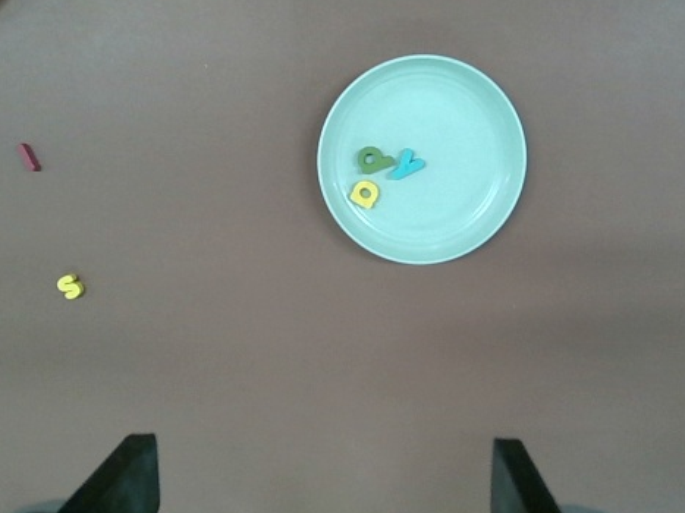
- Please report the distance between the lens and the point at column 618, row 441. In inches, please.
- 24.9 in
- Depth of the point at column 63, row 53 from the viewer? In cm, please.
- 55.1 cm
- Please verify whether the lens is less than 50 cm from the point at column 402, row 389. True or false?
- False
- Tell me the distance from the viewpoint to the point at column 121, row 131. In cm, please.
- 56.8 cm
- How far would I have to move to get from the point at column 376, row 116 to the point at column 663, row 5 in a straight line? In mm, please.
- 292 mm
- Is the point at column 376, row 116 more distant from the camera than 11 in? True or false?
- True
